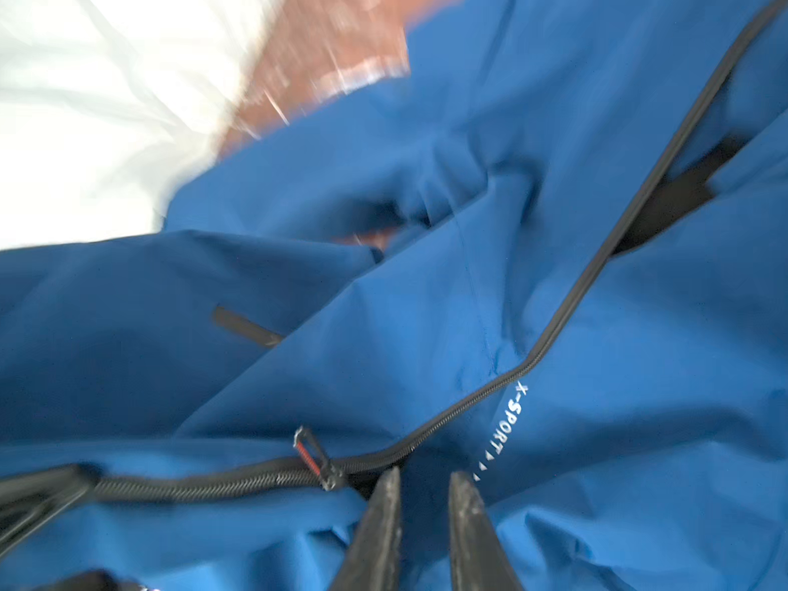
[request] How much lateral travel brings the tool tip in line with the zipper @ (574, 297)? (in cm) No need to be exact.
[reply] 10 centimetres right
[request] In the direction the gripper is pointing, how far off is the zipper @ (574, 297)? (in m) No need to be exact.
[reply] 0.12 metres
